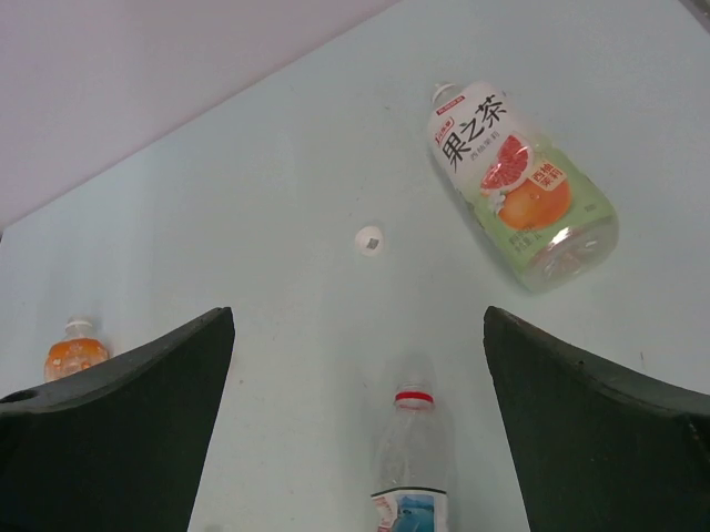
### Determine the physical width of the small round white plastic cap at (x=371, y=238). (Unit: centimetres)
Roughly 3.0 centimetres

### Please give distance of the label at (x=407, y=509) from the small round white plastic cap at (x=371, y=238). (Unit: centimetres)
Roughly 25.3 centimetres

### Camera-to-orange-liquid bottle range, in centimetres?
Roughly 52.5 centimetres

